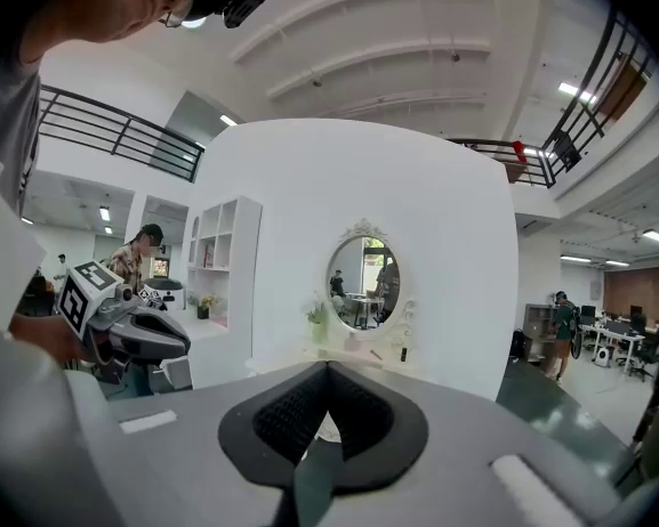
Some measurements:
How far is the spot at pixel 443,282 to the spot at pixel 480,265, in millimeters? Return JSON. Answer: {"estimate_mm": 231}
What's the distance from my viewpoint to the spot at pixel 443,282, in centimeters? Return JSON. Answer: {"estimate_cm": 82}
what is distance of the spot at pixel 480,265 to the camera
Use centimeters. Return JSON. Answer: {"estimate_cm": 76}
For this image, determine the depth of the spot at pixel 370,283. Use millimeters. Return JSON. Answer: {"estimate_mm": 1020}
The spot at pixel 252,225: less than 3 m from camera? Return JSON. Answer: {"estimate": true}
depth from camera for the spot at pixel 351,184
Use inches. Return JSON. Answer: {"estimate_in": 45}
